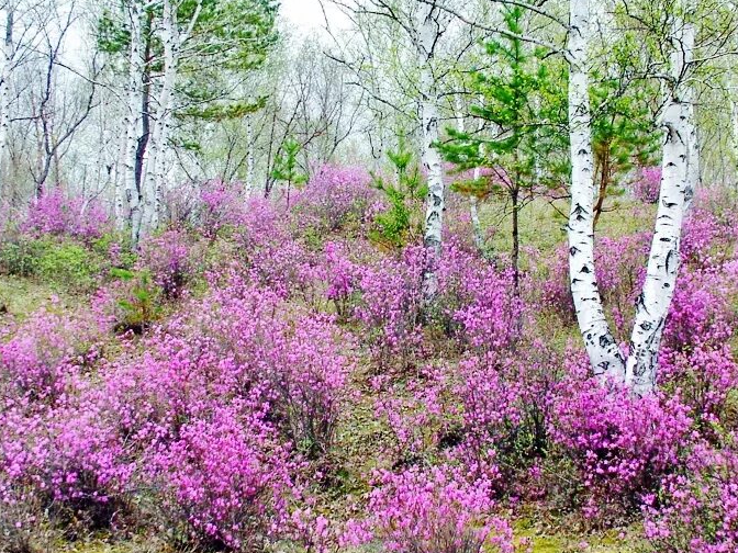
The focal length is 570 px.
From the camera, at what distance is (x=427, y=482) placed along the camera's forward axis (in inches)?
171

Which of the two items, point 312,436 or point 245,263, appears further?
point 245,263

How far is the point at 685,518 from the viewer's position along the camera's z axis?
160 inches

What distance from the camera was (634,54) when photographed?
22.8ft

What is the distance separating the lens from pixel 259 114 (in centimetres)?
2826

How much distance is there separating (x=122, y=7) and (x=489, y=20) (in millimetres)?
10398

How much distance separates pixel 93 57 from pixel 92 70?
0.60m

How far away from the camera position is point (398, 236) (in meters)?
10.8

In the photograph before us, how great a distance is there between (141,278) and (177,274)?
1.33 meters

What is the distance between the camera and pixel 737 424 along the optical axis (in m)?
5.66

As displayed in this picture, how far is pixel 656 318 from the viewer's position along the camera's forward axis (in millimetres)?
5588

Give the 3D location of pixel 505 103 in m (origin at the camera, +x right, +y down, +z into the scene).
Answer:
(2.07, -2.60, 8.59)

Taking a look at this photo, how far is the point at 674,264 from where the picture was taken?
18.5 feet

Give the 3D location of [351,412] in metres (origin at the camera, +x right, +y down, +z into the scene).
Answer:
(-0.20, 1.68, 7.07)

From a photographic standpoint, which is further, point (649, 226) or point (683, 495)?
point (649, 226)

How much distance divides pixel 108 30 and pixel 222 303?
41.8 feet

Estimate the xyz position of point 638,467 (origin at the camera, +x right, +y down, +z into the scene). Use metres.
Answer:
(2.31, 1.65, 4.75)

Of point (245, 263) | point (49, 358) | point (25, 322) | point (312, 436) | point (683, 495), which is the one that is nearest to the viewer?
point (683, 495)

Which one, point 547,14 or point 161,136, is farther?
point 161,136

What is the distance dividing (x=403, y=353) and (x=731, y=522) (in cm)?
482

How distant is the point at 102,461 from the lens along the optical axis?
4.98 m

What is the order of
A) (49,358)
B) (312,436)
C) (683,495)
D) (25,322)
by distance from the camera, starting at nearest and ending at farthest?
(683,495) → (312,436) → (49,358) → (25,322)

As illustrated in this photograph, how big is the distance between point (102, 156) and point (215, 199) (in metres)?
14.8
